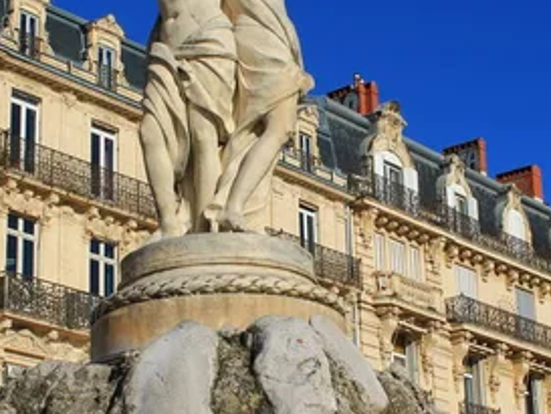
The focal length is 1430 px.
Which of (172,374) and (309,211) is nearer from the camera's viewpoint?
(172,374)

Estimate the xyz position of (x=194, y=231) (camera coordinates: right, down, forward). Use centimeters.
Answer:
(-56, 17, 1000)

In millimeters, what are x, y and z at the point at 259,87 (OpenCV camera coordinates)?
(-114, -841, 10113)

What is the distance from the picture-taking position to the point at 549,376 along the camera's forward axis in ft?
141

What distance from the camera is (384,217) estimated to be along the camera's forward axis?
39111 millimetres

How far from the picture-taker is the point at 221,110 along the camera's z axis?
33.1 ft

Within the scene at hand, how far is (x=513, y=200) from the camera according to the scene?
45248mm

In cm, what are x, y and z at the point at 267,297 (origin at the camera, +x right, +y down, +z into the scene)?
(-5, 58, 912)

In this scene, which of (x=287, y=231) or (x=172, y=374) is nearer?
(x=172, y=374)

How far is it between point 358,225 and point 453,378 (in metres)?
5.07

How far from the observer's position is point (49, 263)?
30.0 m

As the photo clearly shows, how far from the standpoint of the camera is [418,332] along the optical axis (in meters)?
38.8

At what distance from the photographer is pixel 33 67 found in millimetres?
30813

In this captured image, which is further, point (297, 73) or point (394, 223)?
point (394, 223)

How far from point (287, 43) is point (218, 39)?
1.76ft

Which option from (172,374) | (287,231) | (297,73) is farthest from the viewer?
(287,231)

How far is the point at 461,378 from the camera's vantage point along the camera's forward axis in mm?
39614

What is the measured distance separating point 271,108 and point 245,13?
2.39ft

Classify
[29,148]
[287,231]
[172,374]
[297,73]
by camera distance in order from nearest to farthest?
[172,374], [297,73], [29,148], [287,231]

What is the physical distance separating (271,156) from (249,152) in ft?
0.54

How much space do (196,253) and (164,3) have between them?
2109mm

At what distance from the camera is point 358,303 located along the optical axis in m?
37.1

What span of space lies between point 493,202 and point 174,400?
1512 inches
